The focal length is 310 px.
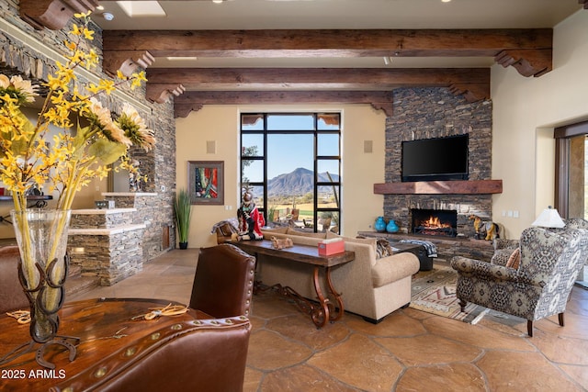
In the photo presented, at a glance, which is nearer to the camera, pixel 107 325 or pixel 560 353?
pixel 107 325

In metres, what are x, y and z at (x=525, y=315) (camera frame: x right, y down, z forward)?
(2.07, 1.07, 2.81)

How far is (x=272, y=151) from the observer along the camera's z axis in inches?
296

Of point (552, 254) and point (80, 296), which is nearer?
point (552, 254)

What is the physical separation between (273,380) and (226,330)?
176cm

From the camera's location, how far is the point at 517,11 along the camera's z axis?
13.2ft

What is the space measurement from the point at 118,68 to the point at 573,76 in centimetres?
629

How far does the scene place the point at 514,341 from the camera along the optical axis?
273 cm

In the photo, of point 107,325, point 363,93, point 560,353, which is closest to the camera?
point 107,325

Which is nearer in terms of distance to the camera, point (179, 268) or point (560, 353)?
point (560, 353)

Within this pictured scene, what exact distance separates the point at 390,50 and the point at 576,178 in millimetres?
3300

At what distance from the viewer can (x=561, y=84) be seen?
4.32m

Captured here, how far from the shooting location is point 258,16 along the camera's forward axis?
4.17 metres

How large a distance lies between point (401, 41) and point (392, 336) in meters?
3.87

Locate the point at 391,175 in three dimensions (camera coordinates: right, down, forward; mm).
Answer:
(2213, -457, 7082)

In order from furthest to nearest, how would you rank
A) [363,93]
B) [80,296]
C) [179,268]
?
[363,93] > [179,268] > [80,296]

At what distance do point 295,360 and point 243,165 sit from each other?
5.58 metres

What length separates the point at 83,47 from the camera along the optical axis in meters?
4.01

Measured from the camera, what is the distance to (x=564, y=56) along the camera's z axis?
4277mm

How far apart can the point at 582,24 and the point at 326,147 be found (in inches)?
184

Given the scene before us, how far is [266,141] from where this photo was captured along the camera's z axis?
752 cm

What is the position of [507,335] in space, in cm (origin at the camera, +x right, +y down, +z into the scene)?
(195, 127, 285)

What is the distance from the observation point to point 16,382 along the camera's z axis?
87cm
